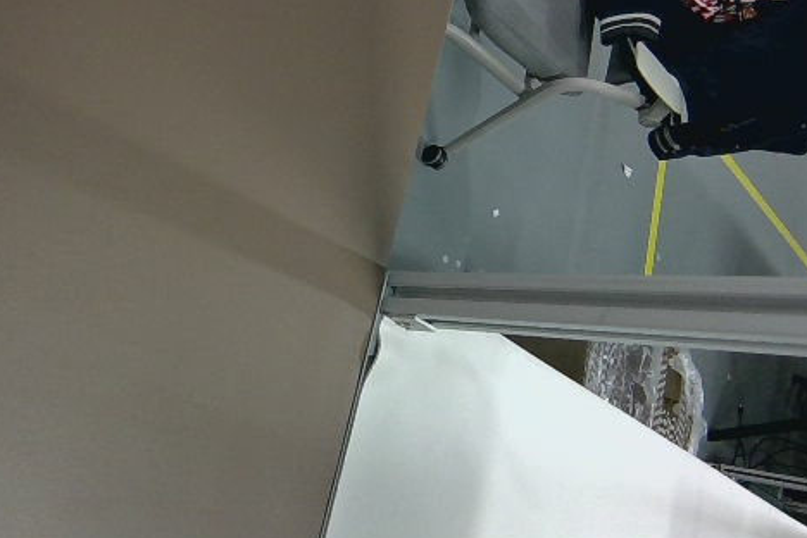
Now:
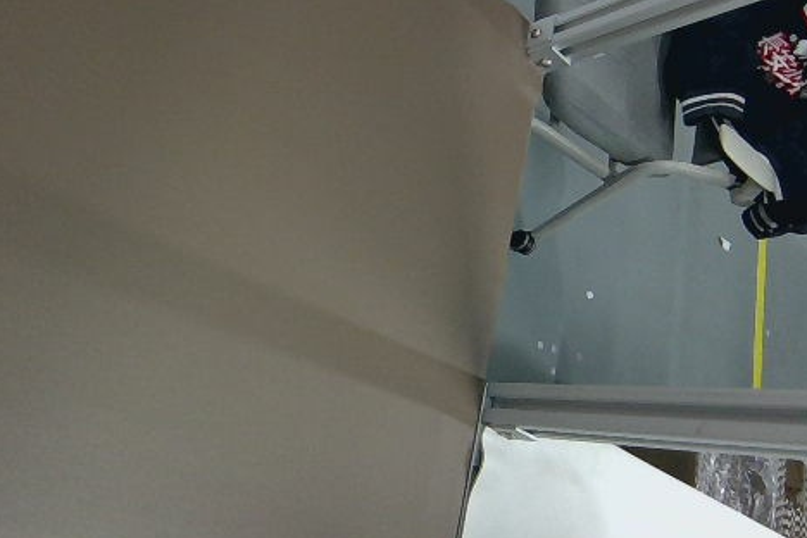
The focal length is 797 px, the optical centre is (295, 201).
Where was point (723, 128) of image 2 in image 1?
[638, 46]
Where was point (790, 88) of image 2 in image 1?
[705, 13]
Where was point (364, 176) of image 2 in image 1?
[267, 38]
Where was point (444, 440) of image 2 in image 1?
[339, 328]
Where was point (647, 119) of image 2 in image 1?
[565, 36]
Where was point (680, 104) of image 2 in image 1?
[598, 23]
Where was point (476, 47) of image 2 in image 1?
out of view
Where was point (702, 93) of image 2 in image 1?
[621, 13]
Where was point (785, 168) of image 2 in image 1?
[693, 89]
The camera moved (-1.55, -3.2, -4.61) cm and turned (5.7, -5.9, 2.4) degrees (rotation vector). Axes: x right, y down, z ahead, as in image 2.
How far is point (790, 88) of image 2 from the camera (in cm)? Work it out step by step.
Same point in image 1: (705, 13)
Lens distortion: small
Without the rotation = (705, 13) rotated by (-5.7, 5.9, -2.4) degrees = (798, 67)
Shift in y = 67 - 88 = -21 px
Pixels from centre = 67 - 201 = -134 px
Depth = (focal length * move down - pixels from centre * move ahead) / shift = (797 * (-3.2) - (-134) * (-4.61)) / (-21) = (-2550.4 - 617.74) / (-21) = -3168.14 / (-21) = 150.9 cm
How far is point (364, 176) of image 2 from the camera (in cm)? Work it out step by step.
Same point in image 1: (267, 38)
Lens distortion: small
Without the rotation = (267, 38) rotated by (-5.7, 5.9, -2.4) degrees = (344, 119)
Shift in y = 119 - 176 = -57 px
Pixels from centre = 119 - 201 = -82 px
Depth = (focal length * move down - pixels from centre * move ahead) / shift = (797 * (-3.2) - (-82) * (-4.61)) / (-57) = (-2550.4 - 378.02) / (-57) = -2928.42 / (-57) = 51.4 cm
